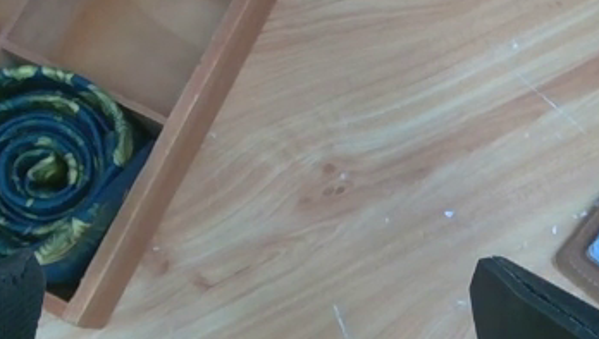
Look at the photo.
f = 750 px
What is the distance between the camera and the spot at pixel (x=460, y=250) in cm? 34 centimetres.
How far does the camera sit from the spot at pixel (x=403, y=286) in cm? 34 centimetres.
how far behind the spot at pixel (x=4, y=267), depth-wise, is the spot at pixel (x=57, y=7) in cm? 21 centimetres.
Camera distance of the spot at pixel (x=159, y=138) in cm? 30 centimetres.
what depth is the spot at pixel (x=186, y=181) at
(Unit: cm) 35 centimetres.
